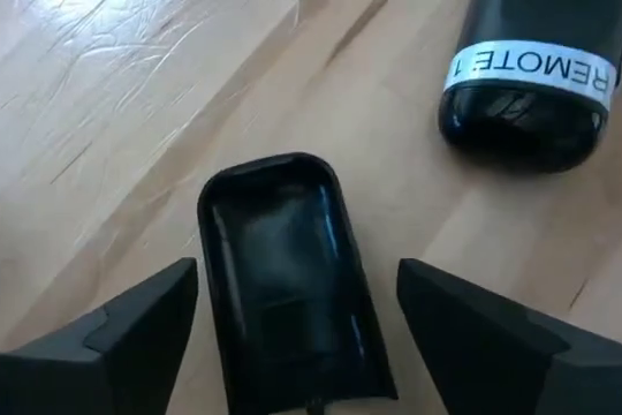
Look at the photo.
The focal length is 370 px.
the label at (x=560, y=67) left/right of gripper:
right
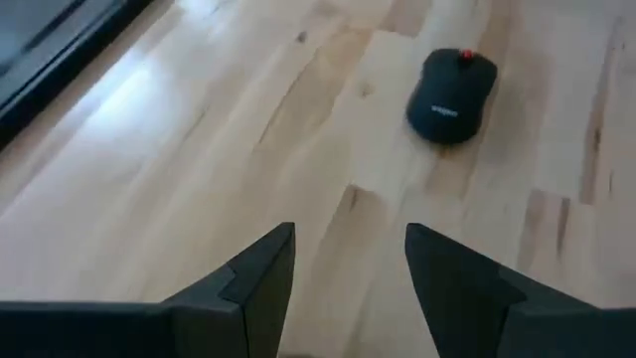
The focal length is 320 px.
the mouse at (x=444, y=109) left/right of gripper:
right
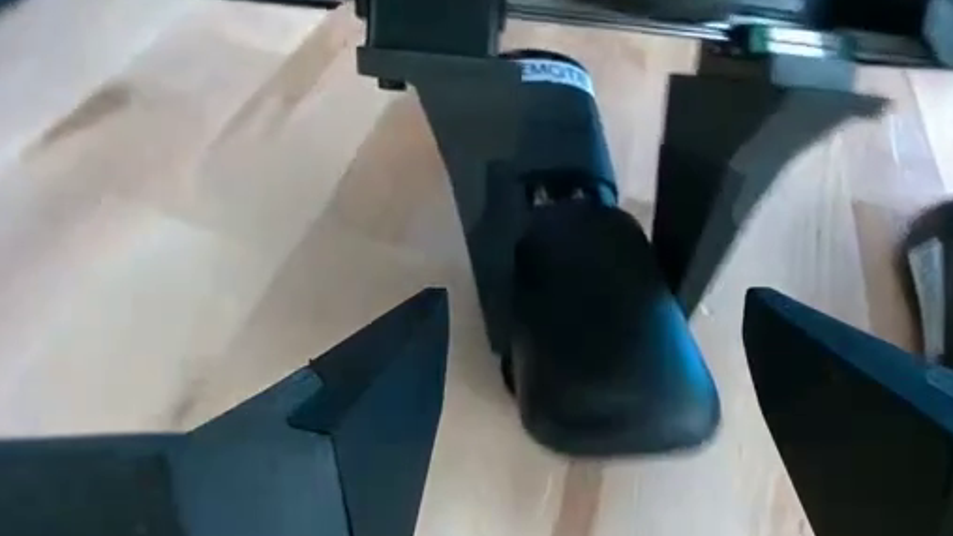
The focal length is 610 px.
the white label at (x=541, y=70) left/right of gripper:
left
